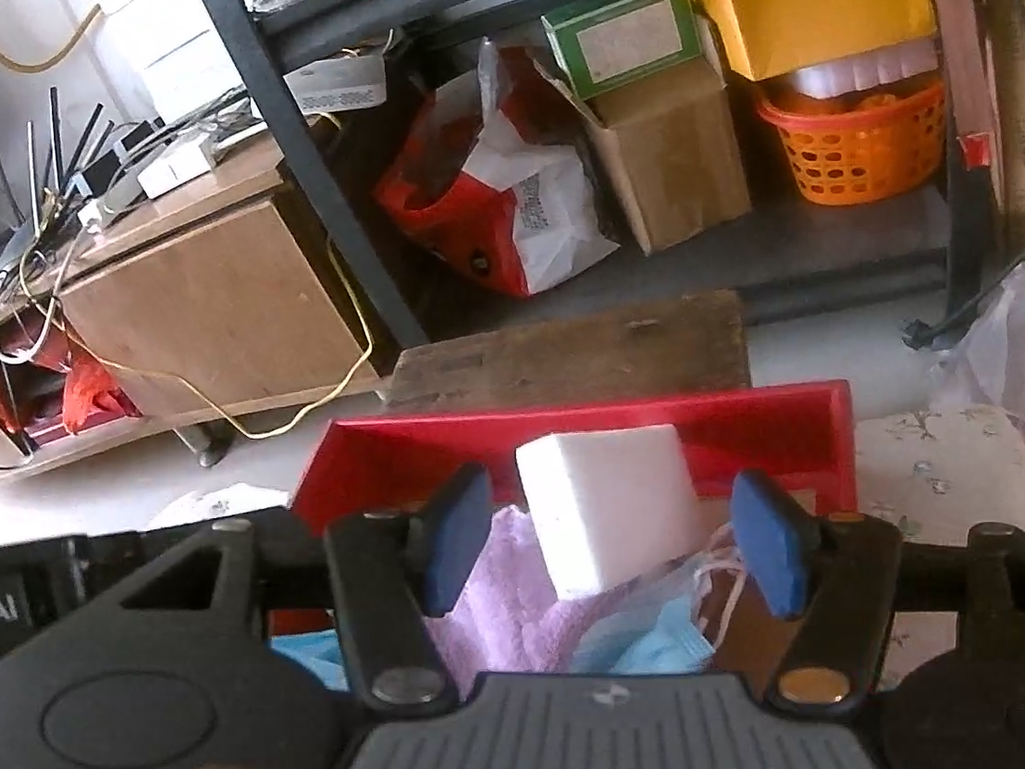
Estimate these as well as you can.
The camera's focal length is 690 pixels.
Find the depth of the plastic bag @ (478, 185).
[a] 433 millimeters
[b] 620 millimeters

[b] 620 millimeters

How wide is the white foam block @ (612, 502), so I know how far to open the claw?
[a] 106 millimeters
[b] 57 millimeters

[b] 57 millimeters

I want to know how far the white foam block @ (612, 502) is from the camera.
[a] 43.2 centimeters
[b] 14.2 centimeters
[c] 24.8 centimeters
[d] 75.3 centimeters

[c] 24.8 centimeters

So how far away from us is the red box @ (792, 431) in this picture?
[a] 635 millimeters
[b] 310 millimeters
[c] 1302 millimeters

[b] 310 millimeters

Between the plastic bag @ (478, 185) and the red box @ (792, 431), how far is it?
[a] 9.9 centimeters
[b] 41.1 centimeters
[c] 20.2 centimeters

[b] 41.1 centimeters

